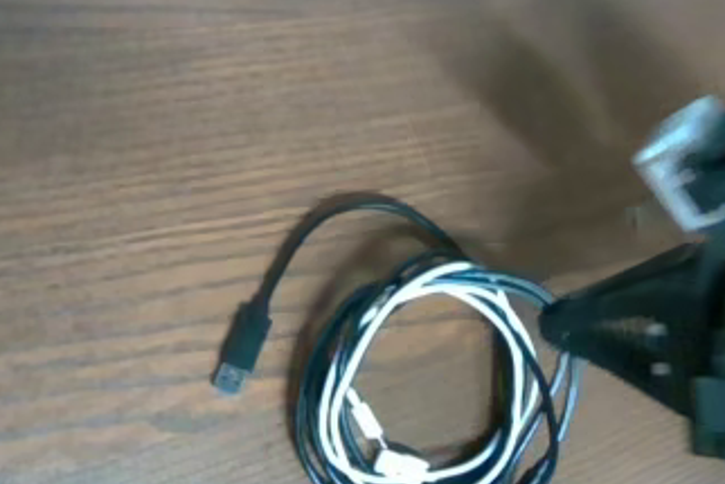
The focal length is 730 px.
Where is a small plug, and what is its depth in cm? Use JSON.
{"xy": [242, 345], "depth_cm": 33.8}
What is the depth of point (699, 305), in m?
0.290
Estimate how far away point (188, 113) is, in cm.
35.0
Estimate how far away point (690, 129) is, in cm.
26.8
